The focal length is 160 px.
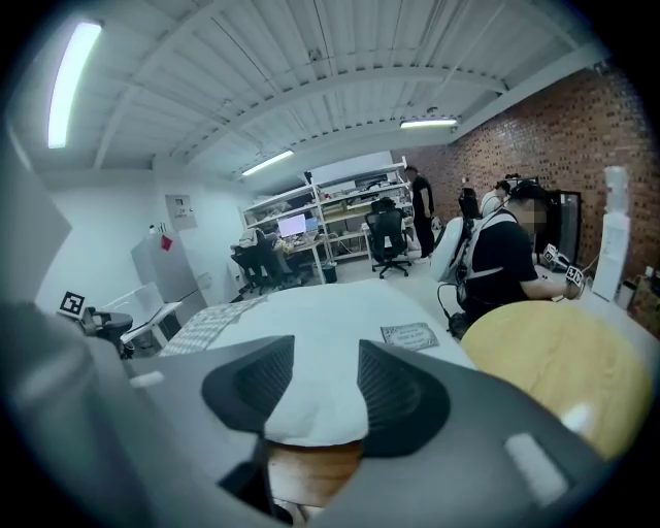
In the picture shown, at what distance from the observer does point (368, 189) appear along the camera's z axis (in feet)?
10.297

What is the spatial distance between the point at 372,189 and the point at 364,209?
50.6 cm

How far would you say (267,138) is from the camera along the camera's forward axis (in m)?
2.510

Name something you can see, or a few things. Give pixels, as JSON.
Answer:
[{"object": "bare pillow", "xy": [319, 308]}]

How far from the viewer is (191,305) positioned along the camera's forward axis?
1.586m

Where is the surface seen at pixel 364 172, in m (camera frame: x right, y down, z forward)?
(0.812, -1.947, 3.066)

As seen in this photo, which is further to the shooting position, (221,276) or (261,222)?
(261,222)

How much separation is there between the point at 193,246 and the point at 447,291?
3.695 m

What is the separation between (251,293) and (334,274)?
1.894 meters

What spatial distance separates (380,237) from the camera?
2217 millimetres

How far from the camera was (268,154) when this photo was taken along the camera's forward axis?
315.2 centimetres

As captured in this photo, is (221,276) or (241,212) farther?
(241,212)

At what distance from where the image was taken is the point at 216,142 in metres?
1.834

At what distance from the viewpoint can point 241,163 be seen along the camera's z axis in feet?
10.268

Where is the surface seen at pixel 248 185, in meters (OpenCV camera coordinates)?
(-2.289, -2.246, 3.981)

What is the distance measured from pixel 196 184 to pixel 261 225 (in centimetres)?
184.6

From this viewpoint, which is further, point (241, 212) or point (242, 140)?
point (241, 212)

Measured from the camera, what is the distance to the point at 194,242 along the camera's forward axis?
2111 millimetres
